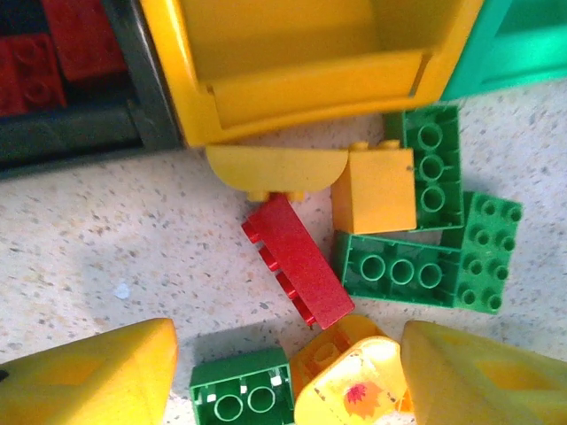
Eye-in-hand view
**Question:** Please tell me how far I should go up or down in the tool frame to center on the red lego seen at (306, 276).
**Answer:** down: 28 millimetres

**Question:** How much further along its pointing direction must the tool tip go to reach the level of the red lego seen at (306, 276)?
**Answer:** 64 millimetres

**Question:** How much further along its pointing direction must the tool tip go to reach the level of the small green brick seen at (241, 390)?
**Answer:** 41 millimetres

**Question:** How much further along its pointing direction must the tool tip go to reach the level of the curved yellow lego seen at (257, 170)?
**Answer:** 76 millimetres

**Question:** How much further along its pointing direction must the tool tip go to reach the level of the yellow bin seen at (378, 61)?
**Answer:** 89 millimetres

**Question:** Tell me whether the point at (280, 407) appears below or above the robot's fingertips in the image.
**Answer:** below

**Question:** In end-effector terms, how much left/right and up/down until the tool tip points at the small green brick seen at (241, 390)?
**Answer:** left: 22 millimetres; down: 79 millimetres

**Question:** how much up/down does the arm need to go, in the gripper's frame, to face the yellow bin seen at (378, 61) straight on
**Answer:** up: 64 millimetres

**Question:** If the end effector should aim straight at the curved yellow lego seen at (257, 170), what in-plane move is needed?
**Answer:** left: 14 millimetres; up: 20 millimetres

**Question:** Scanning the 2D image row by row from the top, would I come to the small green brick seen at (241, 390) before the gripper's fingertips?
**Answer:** no

